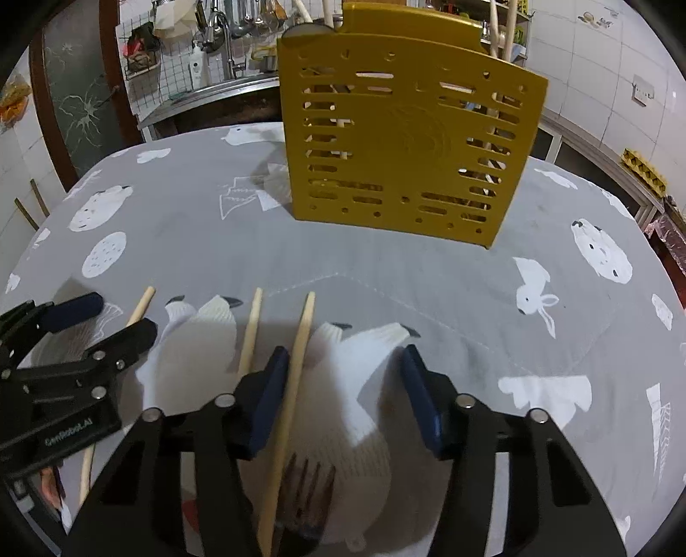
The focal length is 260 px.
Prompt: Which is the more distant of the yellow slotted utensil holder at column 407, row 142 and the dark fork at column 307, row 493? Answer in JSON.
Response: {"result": "yellow slotted utensil holder"}

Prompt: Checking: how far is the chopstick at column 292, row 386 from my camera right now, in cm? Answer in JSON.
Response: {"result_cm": 11.5}

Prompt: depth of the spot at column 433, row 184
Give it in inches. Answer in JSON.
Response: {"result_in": 5.9}

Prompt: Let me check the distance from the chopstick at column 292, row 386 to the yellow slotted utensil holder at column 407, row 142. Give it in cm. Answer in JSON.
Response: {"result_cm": 14.3}

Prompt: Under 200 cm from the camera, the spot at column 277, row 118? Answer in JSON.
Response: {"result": true}

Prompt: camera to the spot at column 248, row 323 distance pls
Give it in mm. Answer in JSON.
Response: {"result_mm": 136}

